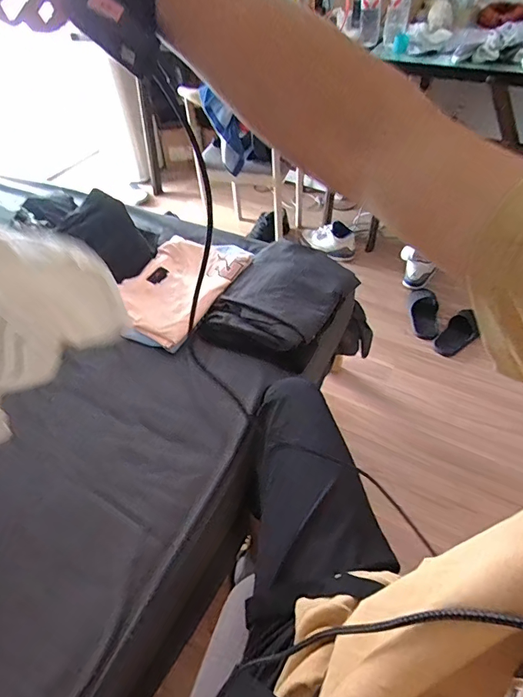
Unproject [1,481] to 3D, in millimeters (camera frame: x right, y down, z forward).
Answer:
(-471, 242, 790)

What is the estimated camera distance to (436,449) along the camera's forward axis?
1264mm

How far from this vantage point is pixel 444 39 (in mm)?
1429

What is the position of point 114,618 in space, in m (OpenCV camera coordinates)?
(-0.219, 0.401, 0.647)

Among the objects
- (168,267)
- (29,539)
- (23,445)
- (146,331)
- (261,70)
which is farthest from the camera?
(168,267)

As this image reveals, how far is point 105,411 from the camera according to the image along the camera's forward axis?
90.9 cm

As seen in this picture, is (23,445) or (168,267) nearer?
(23,445)

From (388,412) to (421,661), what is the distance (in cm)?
116.7

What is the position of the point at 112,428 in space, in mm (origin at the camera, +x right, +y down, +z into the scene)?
(-302, 161, 883)

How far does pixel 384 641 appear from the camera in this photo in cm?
25.7

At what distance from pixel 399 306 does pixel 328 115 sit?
1.46 meters

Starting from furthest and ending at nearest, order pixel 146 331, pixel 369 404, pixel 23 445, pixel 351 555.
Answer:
pixel 369 404
pixel 146 331
pixel 23 445
pixel 351 555

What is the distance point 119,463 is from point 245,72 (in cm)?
70.9

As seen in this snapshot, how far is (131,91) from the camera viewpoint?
207.9 centimetres

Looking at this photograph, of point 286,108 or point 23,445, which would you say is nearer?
point 286,108

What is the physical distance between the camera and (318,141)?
0.31m

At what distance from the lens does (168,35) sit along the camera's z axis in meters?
0.33

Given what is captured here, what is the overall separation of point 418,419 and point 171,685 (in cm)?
93.4

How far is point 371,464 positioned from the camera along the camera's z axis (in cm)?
124.2

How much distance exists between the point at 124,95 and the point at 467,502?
2.24 metres

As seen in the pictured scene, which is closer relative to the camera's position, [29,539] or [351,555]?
[351,555]

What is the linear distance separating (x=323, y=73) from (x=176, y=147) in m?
2.48

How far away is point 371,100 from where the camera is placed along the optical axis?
0.27 metres
